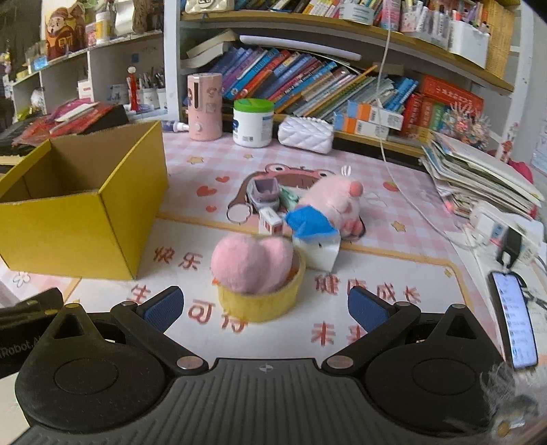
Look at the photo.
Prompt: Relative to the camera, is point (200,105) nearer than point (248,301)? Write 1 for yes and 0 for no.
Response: 0

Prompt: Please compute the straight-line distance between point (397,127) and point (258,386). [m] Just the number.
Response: 0.671

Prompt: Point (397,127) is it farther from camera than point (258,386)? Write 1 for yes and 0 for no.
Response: 1

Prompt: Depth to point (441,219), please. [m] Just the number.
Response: 0.399

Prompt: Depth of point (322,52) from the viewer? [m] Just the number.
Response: 0.519

